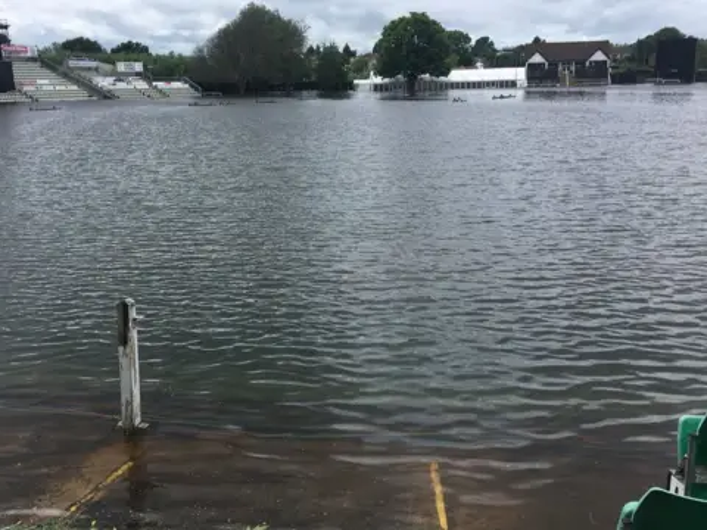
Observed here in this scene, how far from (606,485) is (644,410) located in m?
2.43

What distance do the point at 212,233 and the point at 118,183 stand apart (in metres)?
12.8

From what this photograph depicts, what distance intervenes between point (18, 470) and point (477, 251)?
13056 millimetres

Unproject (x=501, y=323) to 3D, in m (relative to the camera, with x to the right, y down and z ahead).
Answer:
(2.68, 1.06, 13.44)

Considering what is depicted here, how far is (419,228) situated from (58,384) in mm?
12810

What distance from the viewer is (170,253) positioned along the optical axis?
18.7m

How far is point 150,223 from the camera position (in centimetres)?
2272

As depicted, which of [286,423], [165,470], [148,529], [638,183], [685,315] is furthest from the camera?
[638,183]

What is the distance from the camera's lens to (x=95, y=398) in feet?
33.6

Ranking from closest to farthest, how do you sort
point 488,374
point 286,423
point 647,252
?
1. point 286,423
2. point 488,374
3. point 647,252

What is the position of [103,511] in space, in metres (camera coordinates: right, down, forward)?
(-2.39, 2.36, 6.82)

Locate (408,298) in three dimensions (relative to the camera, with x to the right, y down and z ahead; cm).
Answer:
(112, 68, 1494)

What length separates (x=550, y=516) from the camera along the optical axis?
280 inches

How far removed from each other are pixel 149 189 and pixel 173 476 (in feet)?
78.1

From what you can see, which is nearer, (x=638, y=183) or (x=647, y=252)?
(x=647, y=252)

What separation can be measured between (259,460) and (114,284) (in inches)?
355

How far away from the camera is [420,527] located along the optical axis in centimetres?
674

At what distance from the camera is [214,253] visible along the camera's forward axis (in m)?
18.7

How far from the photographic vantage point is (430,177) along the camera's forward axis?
1276 inches

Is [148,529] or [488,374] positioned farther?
[488,374]

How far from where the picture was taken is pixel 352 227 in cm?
2172

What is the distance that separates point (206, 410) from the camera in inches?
388

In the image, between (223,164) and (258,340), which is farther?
(223,164)
